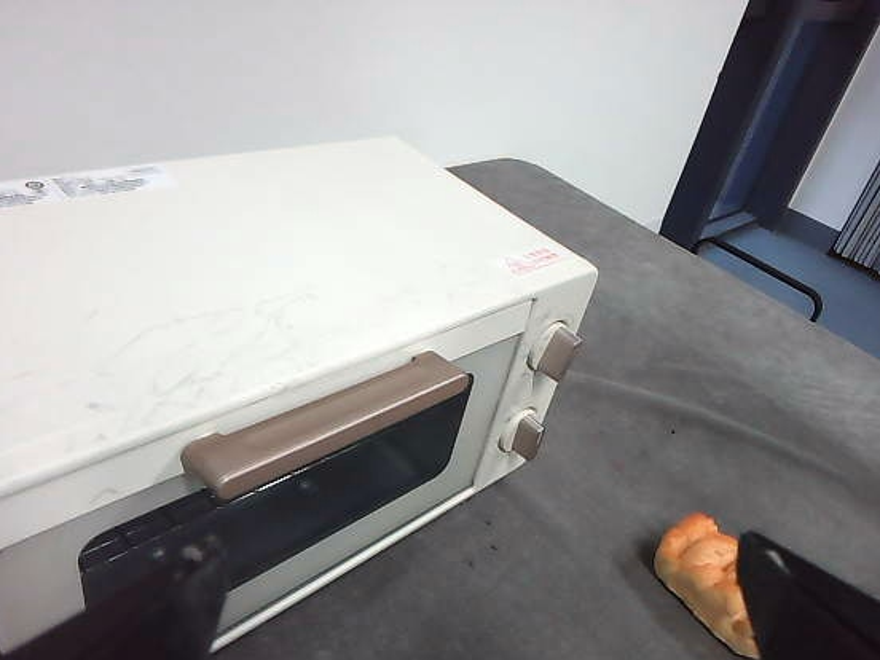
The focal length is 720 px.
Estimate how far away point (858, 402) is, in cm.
82.1
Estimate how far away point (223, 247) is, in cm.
37.4
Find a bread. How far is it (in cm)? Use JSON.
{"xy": [697, 557], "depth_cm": 51.8}
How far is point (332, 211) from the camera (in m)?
0.433
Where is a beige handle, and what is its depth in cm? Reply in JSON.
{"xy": [239, 461], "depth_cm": 28.0}
